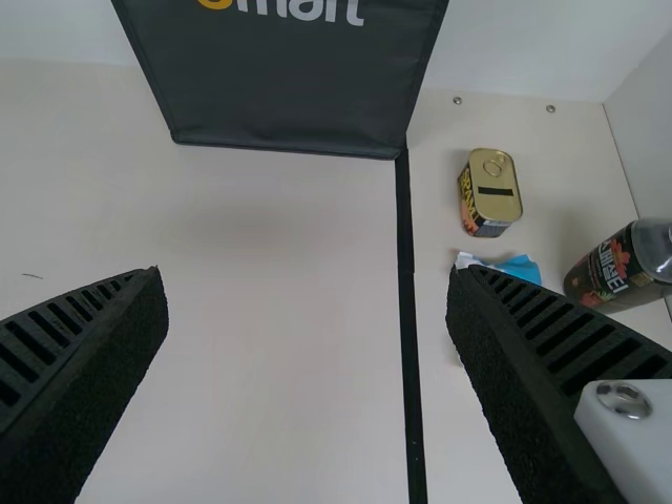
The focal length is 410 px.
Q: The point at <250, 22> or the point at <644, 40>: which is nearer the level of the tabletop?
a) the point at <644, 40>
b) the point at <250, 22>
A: a
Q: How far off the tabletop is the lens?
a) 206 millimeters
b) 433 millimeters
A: b
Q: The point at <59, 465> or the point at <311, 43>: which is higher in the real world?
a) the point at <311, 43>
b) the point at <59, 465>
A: b
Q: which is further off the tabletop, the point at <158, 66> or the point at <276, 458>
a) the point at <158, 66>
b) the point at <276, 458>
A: a
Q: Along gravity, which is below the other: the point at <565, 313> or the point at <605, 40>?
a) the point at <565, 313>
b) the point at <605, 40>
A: b
